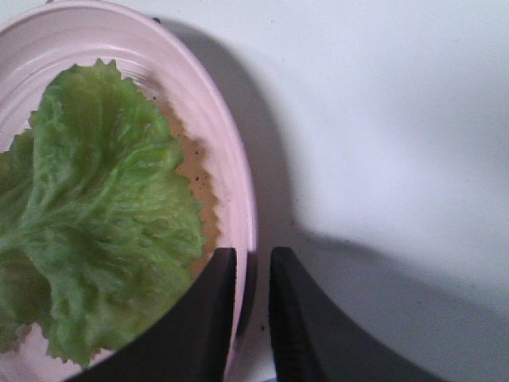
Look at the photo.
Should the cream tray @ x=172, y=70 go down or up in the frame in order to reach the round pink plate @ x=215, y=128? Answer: down
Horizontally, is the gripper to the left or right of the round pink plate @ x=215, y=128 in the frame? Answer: right
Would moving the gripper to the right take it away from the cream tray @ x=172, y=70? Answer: yes
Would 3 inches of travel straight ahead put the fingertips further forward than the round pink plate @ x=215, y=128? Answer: yes
